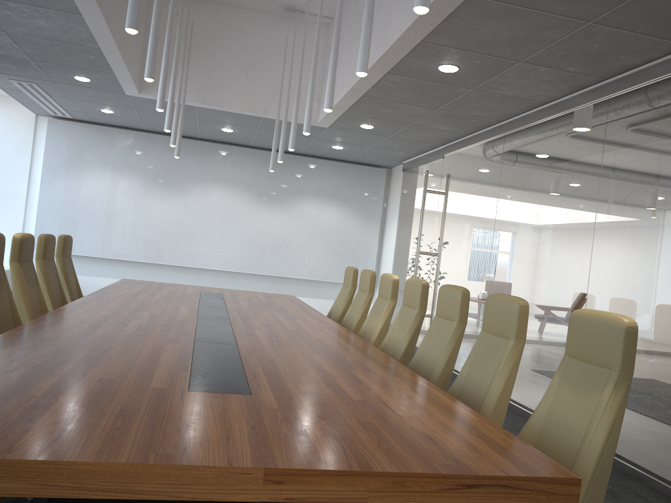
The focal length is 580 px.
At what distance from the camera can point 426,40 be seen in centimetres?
513

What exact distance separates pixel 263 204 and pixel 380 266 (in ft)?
9.17

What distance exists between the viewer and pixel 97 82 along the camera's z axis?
7961 millimetres

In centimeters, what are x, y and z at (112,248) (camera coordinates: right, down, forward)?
(-425, -6, 1106)

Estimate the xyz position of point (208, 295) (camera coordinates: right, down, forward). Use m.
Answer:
(-1.48, 0.51, 6.79)

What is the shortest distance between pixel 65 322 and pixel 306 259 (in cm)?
820

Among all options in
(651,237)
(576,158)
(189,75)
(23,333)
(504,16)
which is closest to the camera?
(23,333)

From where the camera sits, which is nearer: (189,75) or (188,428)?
(188,428)

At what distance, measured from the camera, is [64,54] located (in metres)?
6.82

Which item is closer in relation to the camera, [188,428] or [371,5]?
[188,428]

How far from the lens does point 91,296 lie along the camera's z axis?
5.33 m

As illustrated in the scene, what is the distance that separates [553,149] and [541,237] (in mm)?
977

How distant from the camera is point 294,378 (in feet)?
9.45

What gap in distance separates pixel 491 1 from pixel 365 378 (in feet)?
9.60

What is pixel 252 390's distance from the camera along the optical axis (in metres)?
2.56

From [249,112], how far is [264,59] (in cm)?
82

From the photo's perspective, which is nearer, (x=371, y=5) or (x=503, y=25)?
(x=371, y=5)

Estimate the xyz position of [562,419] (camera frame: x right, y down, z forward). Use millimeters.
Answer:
(1120, 829, 2865)

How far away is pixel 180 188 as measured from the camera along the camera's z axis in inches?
445

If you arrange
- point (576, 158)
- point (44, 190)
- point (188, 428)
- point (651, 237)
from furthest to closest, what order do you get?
point (44, 190), point (576, 158), point (651, 237), point (188, 428)

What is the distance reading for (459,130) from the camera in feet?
27.2

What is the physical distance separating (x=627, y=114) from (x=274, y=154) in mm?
4687

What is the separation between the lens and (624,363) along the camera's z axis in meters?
2.66
